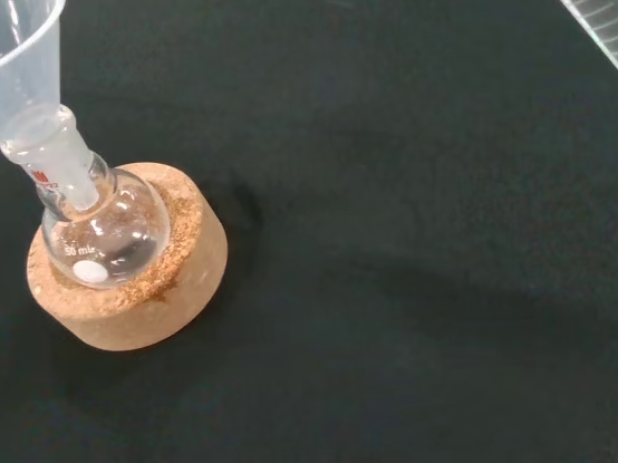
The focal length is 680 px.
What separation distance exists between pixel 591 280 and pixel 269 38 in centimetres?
22.5

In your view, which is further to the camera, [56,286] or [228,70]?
[228,70]

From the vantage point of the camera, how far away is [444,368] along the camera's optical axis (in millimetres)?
247

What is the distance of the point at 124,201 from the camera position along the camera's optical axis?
0.270 m

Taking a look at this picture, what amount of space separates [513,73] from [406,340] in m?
0.146

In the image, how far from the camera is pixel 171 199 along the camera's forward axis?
0.292 meters

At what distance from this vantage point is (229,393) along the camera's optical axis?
26.3 centimetres

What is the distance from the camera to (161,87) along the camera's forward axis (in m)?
0.386

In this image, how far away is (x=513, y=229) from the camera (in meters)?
0.273

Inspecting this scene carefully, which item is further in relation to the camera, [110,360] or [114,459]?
[110,360]

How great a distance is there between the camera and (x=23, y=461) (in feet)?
0.884

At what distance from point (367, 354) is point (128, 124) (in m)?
0.198

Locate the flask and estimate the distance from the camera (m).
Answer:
(104, 230), 0.268 m

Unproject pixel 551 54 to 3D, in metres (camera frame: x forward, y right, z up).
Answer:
(0.323, 0.115, 0.084)

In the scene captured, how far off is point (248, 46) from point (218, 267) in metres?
0.154

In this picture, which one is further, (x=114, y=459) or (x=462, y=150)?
(x=462, y=150)

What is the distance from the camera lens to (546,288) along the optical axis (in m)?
0.255

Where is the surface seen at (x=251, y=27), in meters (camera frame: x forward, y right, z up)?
(0.398, -0.034, 0.120)
